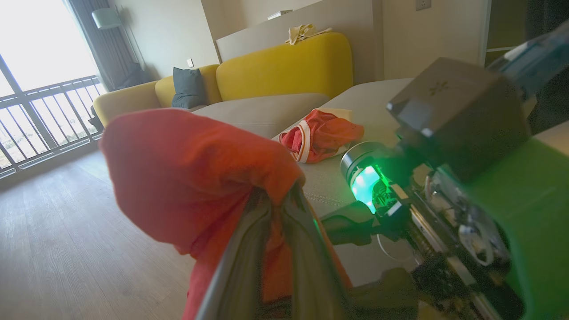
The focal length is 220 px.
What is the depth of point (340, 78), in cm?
138.6
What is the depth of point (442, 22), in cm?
135.4
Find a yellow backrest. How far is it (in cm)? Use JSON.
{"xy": [307, 67], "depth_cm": 137.9}
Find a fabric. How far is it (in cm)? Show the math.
Pixel: (317, 139)
Endpoints: (307, 115), (336, 155)
Size in the image = √((336 - 307)² + (155 - 115)²) = 49 px
Physical size ≈ 11.9 cm
Depth = focal length · physical size / size in the image = 220 · 11.9 / 49 = 53.4 cm
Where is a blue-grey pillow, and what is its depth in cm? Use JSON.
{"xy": [190, 97], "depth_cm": 192.7}
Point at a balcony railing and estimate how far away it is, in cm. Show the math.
Pixel: (46, 116)
Endpoints: (40, 88), (57, 153)
Size in the image = √((57 - 40)² + (153 - 88)²) = 67 px
Physical size ≈ 81.8 cm
Depth = focal length · physical size / size in the image = 220 · 81.8 / 67 = 268.6 cm
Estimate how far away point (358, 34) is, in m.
1.391
